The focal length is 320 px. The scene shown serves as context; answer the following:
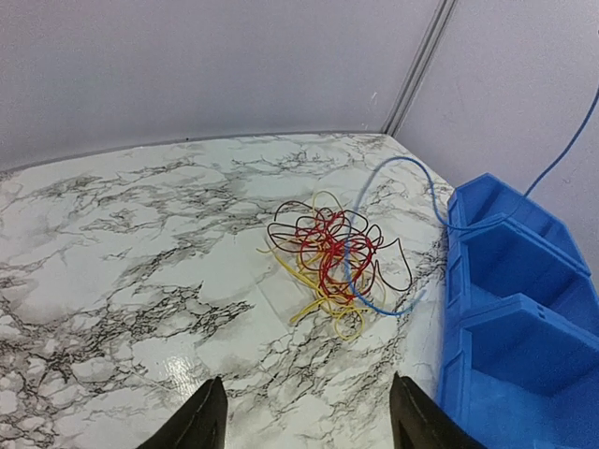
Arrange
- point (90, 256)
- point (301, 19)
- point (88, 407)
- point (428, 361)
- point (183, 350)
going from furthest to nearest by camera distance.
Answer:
point (301, 19) > point (428, 361) > point (90, 256) > point (183, 350) > point (88, 407)

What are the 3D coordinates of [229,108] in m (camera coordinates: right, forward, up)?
(-0.135, 0.528, 0.219)

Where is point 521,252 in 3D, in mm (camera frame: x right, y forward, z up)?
(302, 370, -29)

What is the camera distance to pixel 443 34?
2.064ft

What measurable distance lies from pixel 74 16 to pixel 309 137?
0.478 meters

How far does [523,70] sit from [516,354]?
1.915ft

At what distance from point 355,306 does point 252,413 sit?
16.5 cm

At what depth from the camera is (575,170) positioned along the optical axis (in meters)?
0.474

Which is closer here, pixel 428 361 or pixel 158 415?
pixel 158 415

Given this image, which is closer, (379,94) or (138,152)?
(138,152)

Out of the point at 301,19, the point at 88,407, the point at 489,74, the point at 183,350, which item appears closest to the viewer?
the point at 88,407

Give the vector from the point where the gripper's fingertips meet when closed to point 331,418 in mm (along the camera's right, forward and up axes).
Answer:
(22, 149, -110)

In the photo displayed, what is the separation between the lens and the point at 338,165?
567 mm

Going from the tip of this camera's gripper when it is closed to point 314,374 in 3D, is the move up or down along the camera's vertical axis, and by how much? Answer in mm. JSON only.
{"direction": "down", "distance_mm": 78}

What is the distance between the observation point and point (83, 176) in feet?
1.182

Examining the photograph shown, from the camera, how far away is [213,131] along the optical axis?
54.2cm

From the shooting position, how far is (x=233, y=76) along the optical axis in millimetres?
484

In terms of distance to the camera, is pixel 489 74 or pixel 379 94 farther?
pixel 379 94

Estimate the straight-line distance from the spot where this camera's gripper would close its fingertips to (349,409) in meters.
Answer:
0.195

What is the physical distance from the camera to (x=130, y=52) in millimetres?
356

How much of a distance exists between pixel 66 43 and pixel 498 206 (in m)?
0.728

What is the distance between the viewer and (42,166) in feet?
1.134

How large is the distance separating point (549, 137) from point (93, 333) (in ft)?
2.644

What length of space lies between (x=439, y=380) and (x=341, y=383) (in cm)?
10.0

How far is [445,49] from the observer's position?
2.099ft

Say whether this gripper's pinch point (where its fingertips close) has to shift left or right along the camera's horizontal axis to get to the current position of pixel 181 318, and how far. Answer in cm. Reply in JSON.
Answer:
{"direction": "left", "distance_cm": 11.6}

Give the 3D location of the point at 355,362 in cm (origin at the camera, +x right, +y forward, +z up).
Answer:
(4.9, 29.0, -12.9)
